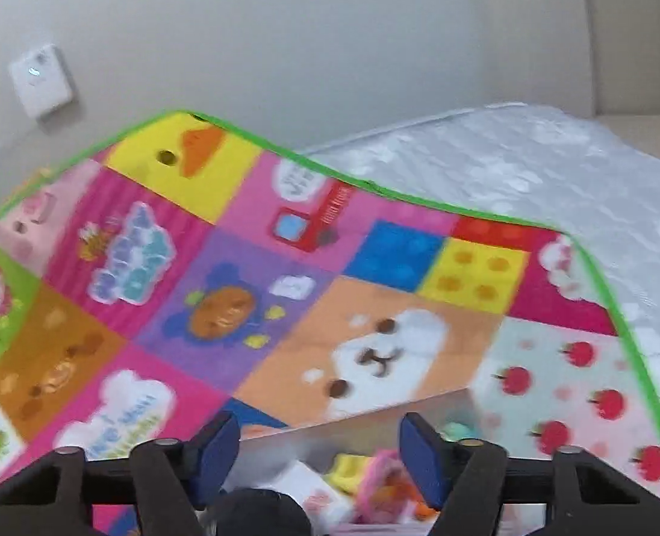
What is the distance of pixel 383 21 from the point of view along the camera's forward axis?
3.216 ft

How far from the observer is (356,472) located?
0.269 metres

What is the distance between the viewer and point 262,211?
0.615 metres

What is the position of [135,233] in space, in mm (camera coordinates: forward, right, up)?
(595, -279, 53)

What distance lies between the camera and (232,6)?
91.0cm

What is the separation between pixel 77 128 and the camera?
98.1 cm

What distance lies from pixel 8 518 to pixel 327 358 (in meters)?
0.392

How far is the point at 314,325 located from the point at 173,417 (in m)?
0.179

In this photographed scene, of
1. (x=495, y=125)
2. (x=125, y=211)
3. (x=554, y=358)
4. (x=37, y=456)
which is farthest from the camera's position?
(x=495, y=125)

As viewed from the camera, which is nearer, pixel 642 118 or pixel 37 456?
pixel 37 456

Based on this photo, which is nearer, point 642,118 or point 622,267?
point 622,267

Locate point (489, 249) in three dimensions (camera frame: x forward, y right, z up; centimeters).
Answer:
(49.5, 18.5, 2.4)

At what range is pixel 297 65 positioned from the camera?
1013 millimetres

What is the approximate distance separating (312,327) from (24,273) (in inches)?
18.53

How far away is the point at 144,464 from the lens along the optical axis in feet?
0.253

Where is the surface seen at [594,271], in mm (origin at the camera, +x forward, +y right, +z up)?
(414, 282, 2)

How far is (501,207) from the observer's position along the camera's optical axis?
1.951 feet

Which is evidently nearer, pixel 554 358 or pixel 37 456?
pixel 554 358

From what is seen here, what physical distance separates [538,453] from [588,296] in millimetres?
185

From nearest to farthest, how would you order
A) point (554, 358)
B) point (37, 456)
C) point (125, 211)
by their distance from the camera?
point (554, 358)
point (37, 456)
point (125, 211)

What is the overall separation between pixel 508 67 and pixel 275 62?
2.010 feet

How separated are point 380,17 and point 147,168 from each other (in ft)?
2.346

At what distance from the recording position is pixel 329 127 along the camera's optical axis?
110.4 centimetres
